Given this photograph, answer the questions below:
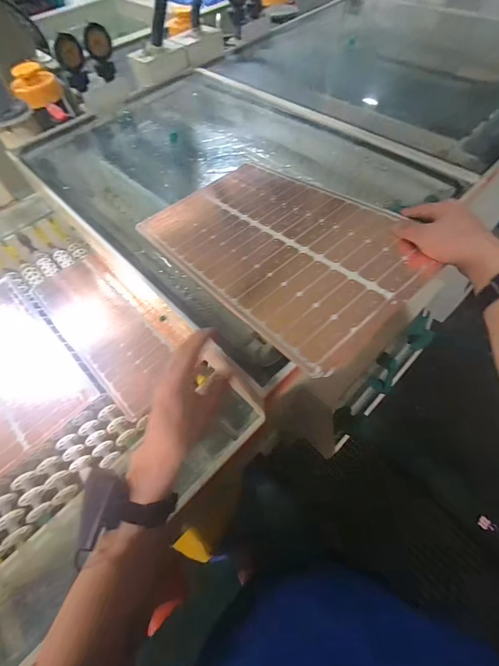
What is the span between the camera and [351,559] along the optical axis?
1209mm

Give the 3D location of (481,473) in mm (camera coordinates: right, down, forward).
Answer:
(879, 530, 1105)

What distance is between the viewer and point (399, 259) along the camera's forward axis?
411mm

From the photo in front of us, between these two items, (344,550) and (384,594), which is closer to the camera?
(384,594)

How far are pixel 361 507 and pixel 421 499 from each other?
29.6 cm

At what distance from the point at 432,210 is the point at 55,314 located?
0.805m

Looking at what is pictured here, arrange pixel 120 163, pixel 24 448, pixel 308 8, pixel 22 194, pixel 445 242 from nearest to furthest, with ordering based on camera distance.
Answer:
pixel 445 242 → pixel 24 448 → pixel 120 163 → pixel 22 194 → pixel 308 8

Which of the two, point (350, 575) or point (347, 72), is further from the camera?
point (347, 72)

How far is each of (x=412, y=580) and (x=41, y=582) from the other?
131.4 cm

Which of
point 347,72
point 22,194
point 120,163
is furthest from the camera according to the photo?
point 347,72

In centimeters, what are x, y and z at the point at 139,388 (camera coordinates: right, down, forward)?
(-22.5, 11.4, 59.9)

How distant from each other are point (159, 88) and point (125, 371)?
849mm

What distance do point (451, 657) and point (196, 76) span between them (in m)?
2.051

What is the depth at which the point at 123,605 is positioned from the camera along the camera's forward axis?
32.1 centimetres

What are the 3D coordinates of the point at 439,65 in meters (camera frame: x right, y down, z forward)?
(0.815, -1.145, 1.252)

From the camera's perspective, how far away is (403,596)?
1129mm

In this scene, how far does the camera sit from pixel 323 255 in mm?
446

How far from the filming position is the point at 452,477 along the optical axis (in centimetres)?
120.8

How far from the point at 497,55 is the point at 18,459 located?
1936 millimetres

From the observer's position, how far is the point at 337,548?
1.233 m

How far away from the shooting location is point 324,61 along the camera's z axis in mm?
1326

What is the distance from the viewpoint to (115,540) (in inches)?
12.20
